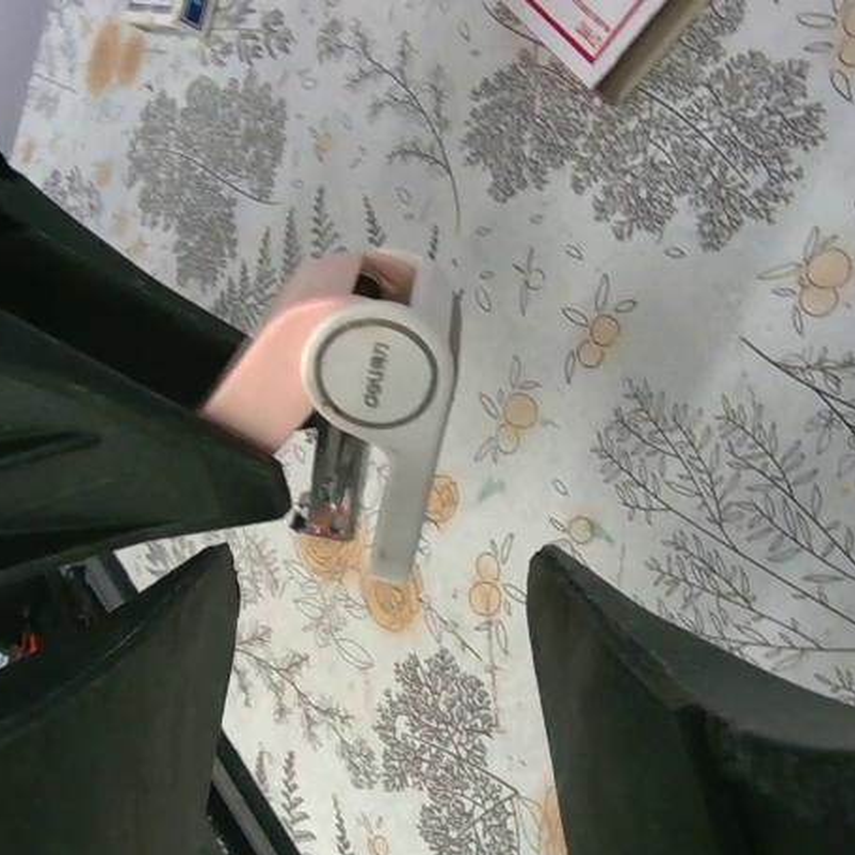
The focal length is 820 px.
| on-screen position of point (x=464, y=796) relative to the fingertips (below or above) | below |
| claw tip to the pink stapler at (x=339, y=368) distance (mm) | 36 |
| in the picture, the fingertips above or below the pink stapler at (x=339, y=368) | below |
